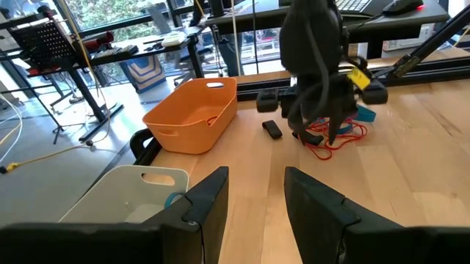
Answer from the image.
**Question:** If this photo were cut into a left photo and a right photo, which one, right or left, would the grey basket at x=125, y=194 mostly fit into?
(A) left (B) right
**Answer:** (A) left

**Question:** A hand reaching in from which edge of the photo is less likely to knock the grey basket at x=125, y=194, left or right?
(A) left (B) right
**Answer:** (B) right

